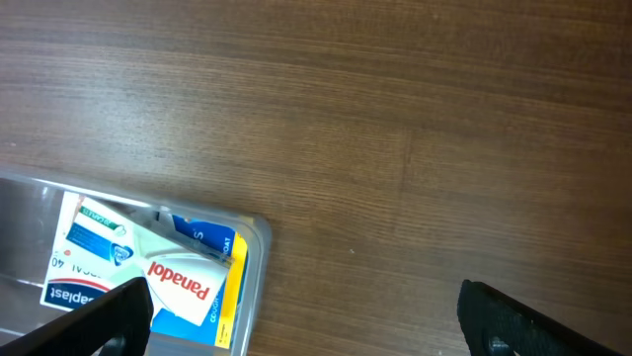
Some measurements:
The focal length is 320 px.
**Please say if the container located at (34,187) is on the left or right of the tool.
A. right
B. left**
B

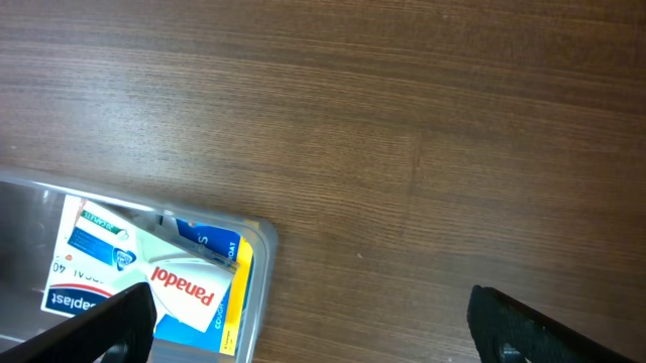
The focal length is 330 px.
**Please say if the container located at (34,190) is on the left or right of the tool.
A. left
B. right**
A

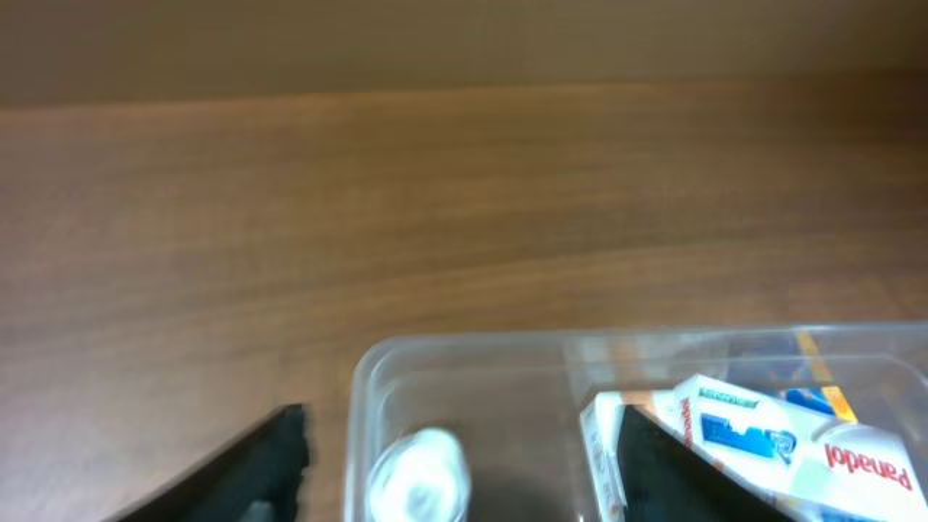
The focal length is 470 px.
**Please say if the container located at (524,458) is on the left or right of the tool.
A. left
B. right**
B

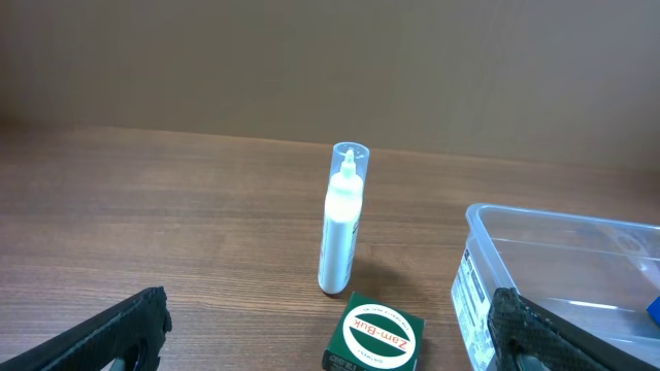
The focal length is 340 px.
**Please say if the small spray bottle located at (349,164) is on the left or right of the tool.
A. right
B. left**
A

